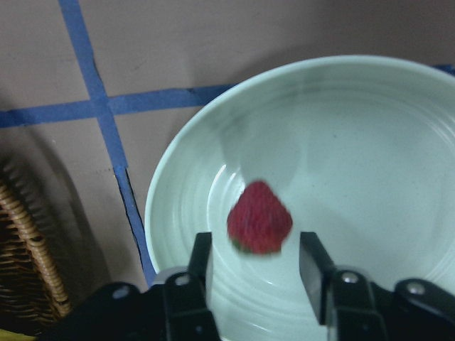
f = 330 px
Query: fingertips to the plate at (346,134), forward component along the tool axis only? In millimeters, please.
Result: 17 millimeters
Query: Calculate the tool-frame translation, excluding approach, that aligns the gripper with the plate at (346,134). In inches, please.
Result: right 1.7 inches, up 2.1 inches
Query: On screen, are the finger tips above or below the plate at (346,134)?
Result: below
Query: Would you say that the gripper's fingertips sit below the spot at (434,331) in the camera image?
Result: no
